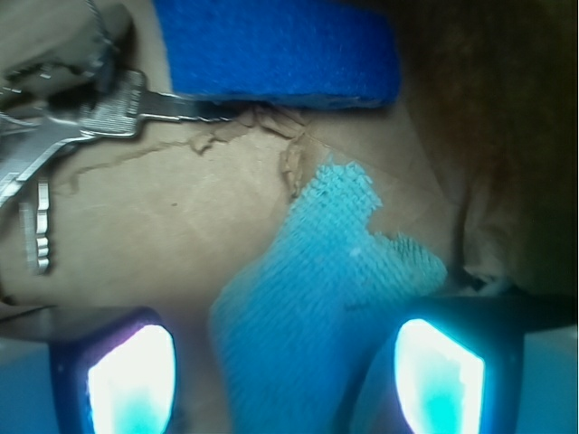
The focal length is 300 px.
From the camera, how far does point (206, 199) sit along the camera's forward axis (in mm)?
102

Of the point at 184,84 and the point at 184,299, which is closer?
the point at 184,84

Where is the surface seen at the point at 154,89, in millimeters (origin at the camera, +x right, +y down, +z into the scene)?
(-41, -45, 98)

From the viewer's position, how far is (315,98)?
8.9 cm

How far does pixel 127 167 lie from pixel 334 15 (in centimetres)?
8.0

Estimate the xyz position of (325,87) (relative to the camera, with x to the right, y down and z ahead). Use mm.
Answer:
(14, -39, 85)

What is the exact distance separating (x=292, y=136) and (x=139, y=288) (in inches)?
2.88

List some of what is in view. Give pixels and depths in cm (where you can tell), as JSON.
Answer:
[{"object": "fuzzy pale teal-blue terry cloth", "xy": [311, 298]}, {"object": "flat royal-blue tag", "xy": [280, 49], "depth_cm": 8.1}]

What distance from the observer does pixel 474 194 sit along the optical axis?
0.332 ft

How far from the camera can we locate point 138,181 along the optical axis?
9.9cm

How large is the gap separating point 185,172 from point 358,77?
0.205 ft

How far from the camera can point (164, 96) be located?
0.096 m

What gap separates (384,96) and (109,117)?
8.7 cm

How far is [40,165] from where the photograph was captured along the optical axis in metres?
0.092

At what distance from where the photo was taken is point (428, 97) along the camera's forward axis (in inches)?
4.00

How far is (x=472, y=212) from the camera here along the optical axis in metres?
0.101

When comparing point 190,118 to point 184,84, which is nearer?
point 184,84
